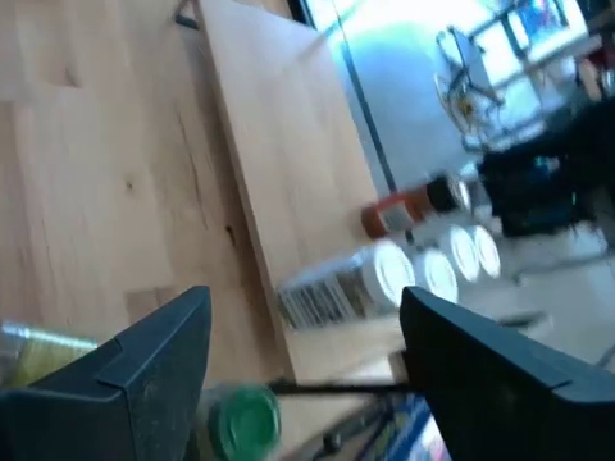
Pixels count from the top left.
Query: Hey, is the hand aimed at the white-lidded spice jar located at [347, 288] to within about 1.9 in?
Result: No.
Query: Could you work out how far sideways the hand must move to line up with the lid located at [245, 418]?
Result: Left 24 mm.
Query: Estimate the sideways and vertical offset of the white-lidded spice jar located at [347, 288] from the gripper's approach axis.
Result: Right 46 mm and down 86 mm.
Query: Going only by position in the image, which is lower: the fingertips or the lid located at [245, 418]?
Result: The lid located at [245, 418].
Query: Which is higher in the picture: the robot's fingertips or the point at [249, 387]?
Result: The robot's fingertips.
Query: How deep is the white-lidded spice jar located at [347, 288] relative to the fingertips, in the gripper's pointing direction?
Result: 168 mm.
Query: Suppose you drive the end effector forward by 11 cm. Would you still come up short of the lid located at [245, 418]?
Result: No.
